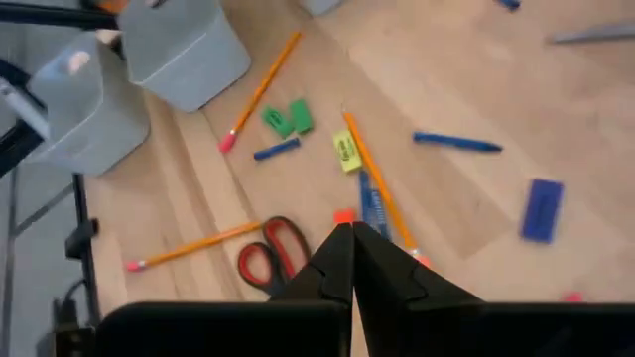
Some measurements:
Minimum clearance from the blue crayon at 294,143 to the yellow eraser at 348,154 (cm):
4
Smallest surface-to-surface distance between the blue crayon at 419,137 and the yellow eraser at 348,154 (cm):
5
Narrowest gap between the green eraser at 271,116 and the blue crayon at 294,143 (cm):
1
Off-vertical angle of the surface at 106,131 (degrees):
5
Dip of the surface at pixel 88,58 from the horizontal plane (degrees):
76
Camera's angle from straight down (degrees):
32
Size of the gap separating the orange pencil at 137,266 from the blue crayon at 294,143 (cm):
7
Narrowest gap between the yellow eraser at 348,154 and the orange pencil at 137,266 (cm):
10
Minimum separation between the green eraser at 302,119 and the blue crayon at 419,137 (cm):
11
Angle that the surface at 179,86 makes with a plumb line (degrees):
5
